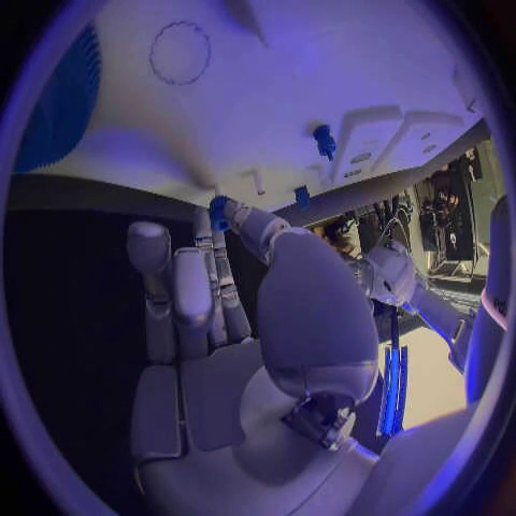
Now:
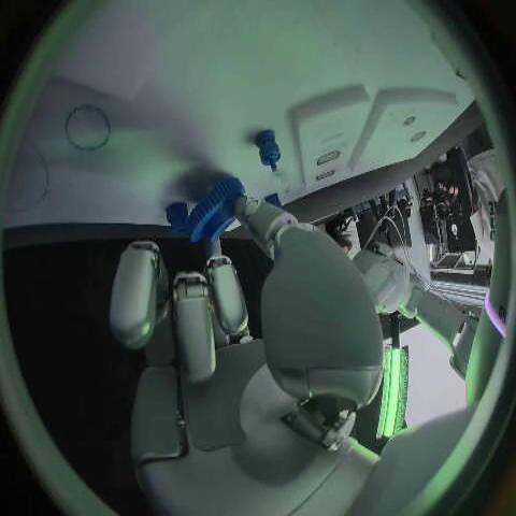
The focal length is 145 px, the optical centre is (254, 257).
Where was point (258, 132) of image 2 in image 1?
[318, 128]
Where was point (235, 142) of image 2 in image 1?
[300, 130]
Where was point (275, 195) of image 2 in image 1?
[305, 187]
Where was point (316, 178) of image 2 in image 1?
[345, 176]
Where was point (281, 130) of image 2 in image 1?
[335, 129]
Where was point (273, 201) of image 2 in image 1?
[302, 193]
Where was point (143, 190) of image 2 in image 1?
[200, 158]
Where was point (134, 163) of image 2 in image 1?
[208, 123]
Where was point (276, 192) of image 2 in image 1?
[306, 185]
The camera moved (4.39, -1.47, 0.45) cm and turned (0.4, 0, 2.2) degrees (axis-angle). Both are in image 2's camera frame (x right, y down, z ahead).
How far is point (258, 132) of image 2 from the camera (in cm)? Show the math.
Same point in image 1: (318, 128)
Lens distortion: too large to triangulate
Depth by eye ≈ 8.2 cm
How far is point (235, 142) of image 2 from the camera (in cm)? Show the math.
Same point in image 1: (300, 130)
Lens distortion: too large to triangulate
Depth by eye ≈ 8.5 cm
